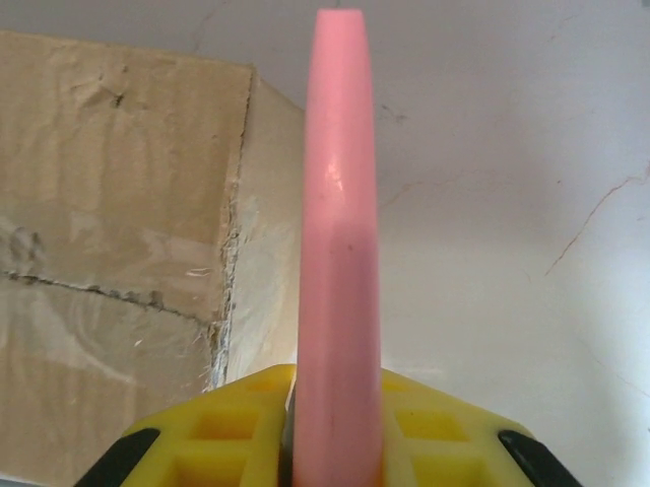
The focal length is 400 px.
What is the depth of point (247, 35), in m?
0.249
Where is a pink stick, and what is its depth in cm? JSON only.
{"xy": [337, 436], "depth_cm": 5.6}
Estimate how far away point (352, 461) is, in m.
0.056
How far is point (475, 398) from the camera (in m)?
0.263
